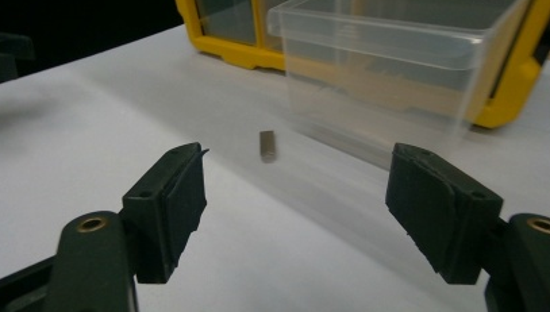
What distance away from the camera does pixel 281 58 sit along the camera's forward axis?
32.6 centimetres

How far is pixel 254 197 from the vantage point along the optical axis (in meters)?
0.198

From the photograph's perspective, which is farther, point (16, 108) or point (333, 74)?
point (16, 108)

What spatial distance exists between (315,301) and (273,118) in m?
0.171

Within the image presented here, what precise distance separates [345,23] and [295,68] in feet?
0.185

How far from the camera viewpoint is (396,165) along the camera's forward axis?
98 mm

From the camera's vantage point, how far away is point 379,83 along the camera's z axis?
6.40 inches

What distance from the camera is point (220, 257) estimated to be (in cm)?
16.5

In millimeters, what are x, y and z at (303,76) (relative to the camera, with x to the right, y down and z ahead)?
(19, -54, 199)

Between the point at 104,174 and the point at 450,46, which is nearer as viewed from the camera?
the point at 450,46

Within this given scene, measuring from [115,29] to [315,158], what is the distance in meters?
0.757

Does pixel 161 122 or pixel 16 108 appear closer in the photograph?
pixel 161 122

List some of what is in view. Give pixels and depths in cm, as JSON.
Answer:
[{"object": "drawer", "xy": [397, 68], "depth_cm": 15.0}]

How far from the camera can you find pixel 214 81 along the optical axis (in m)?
0.351

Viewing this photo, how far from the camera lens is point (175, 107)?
0.309 metres

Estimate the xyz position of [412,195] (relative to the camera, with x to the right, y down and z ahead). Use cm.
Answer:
(4.2, 1.2, 9.0)

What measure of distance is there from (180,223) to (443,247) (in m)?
0.070

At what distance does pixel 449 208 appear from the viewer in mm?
74
